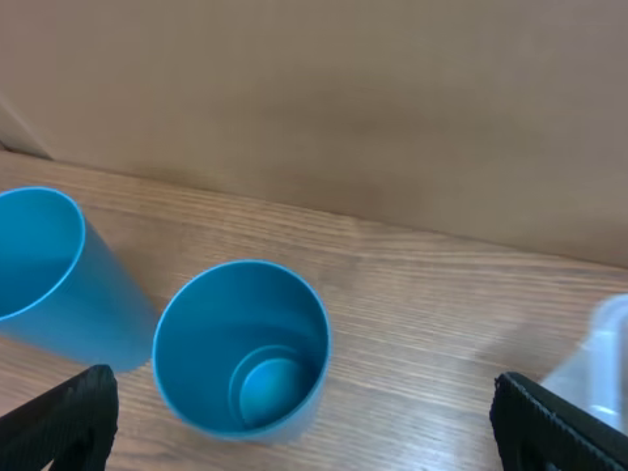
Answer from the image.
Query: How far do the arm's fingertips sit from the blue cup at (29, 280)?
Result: 29.9 cm.
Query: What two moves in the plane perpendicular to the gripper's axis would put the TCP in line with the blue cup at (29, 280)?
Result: 20.7 cm left / 9.4 cm down.
